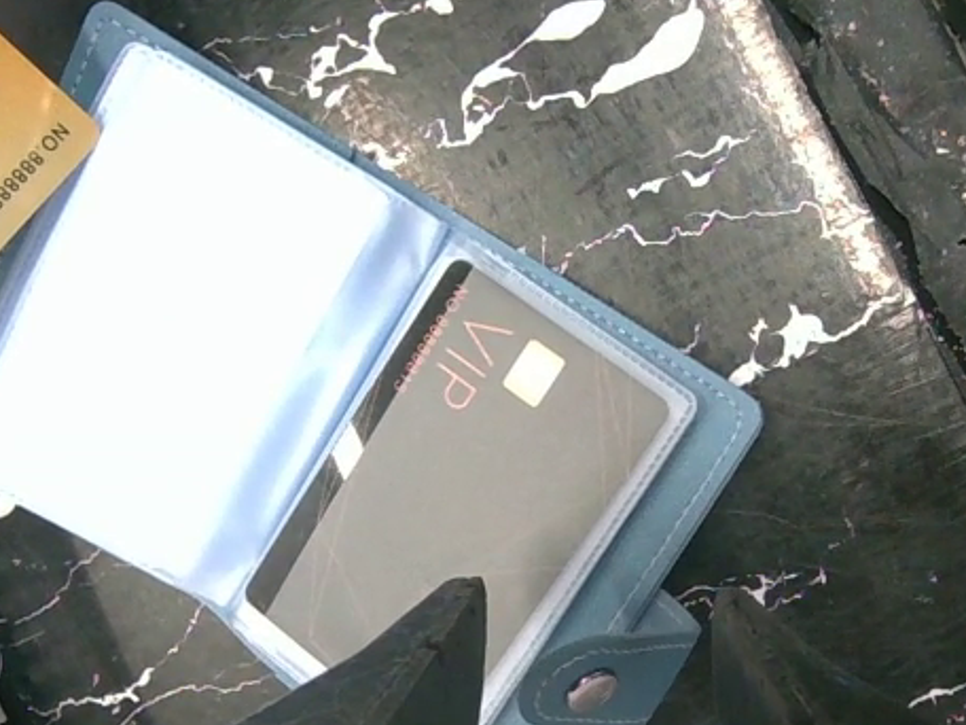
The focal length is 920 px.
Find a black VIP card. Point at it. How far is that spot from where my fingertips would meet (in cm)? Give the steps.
Where the fingertips would meet: pixel (593, 603), depth ≈ 14.9 cm
Black VIP card: pixel (503, 433), depth ≈ 18.2 cm
Ahead = object depth - fingertip depth = 18.2 - 14.9 = 3.3 cm
Right of the fingertips ≈ -1.8 cm
Down from the fingertips ≈ -3.0 cm
Straight-line distance = √(ahead² + right² + down²) = √(3.3² + (-1.8)² + (-3.0)²) = 4.8 cm
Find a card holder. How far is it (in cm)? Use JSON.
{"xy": [621, 632], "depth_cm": 18.2}
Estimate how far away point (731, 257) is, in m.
0.187
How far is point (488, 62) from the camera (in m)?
0.188
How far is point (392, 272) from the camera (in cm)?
18.5
